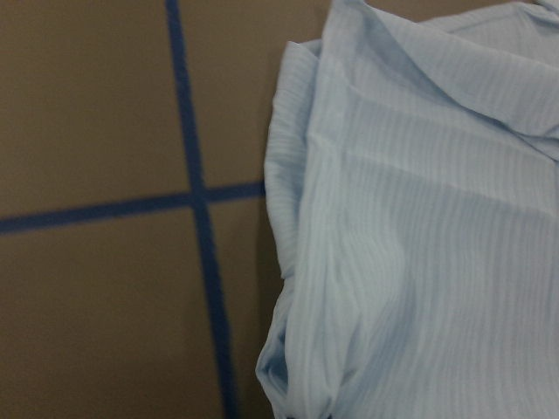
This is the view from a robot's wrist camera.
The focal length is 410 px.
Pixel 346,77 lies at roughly 27.0 cm from the camera.
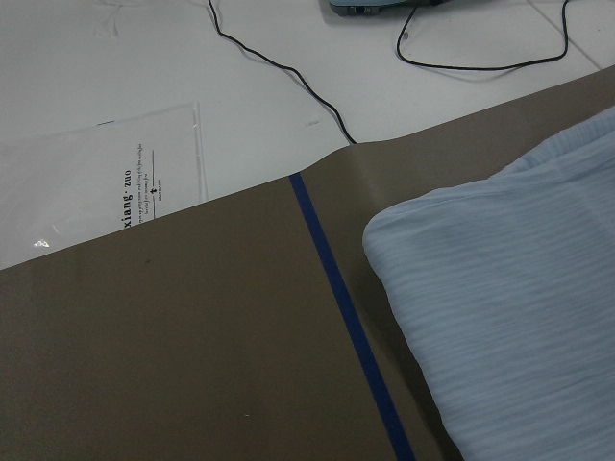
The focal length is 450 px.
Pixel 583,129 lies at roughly 35.1 cm from the camera.
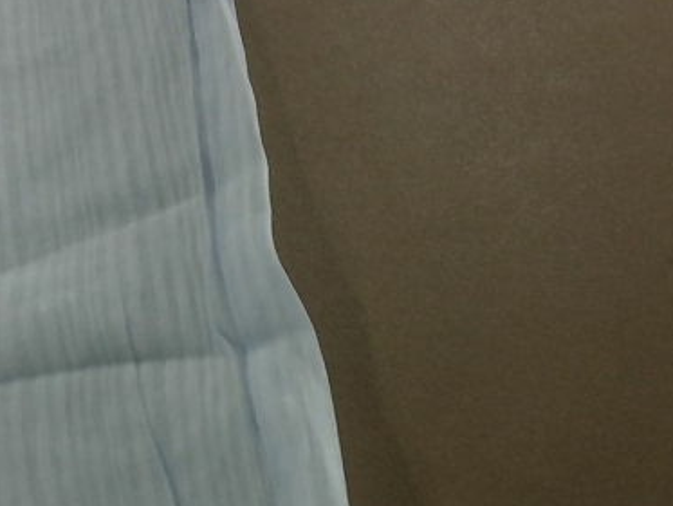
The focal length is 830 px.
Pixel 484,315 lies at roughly 19.1 cm from the camera.
